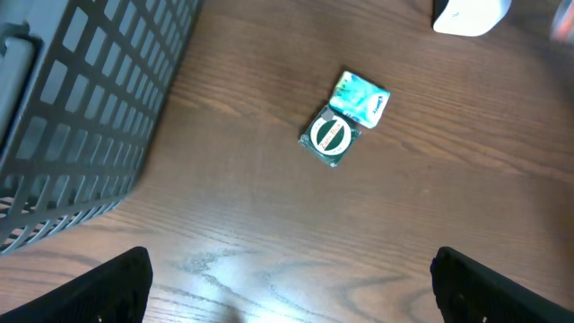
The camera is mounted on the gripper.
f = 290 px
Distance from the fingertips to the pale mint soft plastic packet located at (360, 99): three hundred forty-two millimetres.
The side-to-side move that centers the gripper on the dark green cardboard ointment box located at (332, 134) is fifty-nine millimetres to the right.
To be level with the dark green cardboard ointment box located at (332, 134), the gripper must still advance three hundred six millimetres.
